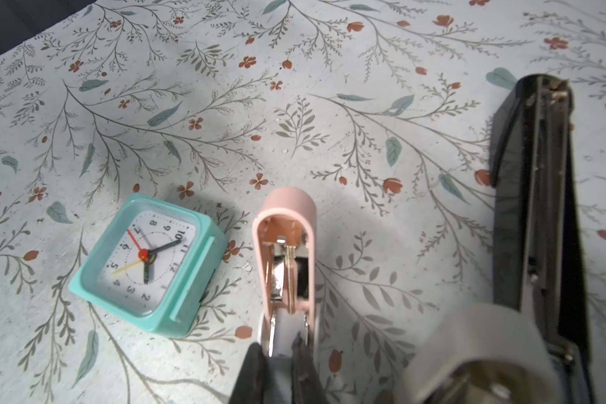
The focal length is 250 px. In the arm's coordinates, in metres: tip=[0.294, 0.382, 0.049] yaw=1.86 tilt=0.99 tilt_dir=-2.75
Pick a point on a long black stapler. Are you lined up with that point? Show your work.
Long black stapler: pixel (536, 192)
Going straight down, the gripper lands at: (278, 358)
Error right in the image ~ 0.123 m
Error up in the image ~ 0.063 m
Image right, in the arm's axes = (cos(yaw), sin(yaw)) = (cos(1.86), sin(1.86)) = (-0.285, 0.958)
Image up, in the arm's axes = (-sin(yaw), cos(yaw)) = (-0.958, -0.285)
Move = error right * image right + error up * image up = 0.123 * (-0.285, 0.958) + 0.063 * (-0.958, -0.285) = (-0.095, 0.100) m
Goal = tip + move = (0.294, 0.382) + (-0.095, 0.100) = (0.199, 0.482) m
Distance to move = sqrt((-0.095)**2 + 0.100**2) = 0.138 m
Lined up (within 0.02 m)? 0.138 >= 0.02, so no
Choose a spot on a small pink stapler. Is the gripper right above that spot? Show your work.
Small pink stapler: pixel (285, 214)
Going straight down, the gripper lands at: (278, 358)
Error right in the image ~ 0.009 m
Error up in the image ~ 0.039 m
Image right, in the arm's axes = (cos(yaw), sin(yaw)) = (cos(1.86), sin(1.86)) = (-0.285, 0.958)
Image up, in the arm's axes = (-sin(yaw), cos(yaw)) = (-0.958, -0.285)
Move = error right * image right + error up * image up = 0.009 * (-0.285, 0.958) + 0.039 * (-0.958, -0.285) = (-0.040, -0.002) m
Goal = tip + move = (0.294, 0.382) + (-0.040, -0.002) = (0.254, 0.380) m
Distance to move = sqrt((-0.040)**2 + (-0.002)**2) = 0.040 m
Lined up (within 0.02 m)? 0.040 >= 0.02, so no
